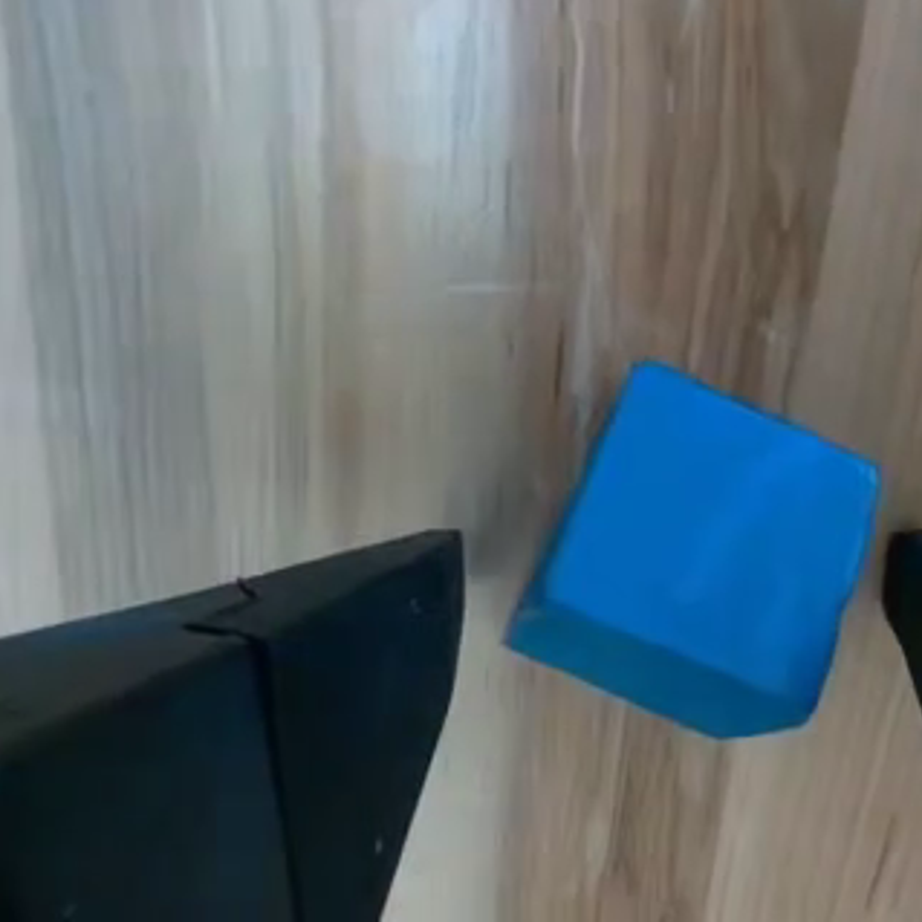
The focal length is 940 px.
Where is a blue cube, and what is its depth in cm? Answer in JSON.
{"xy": [700, 553], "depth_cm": 8.7}
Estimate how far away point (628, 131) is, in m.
0.087
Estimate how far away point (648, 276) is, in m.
0.092
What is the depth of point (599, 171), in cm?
8.9
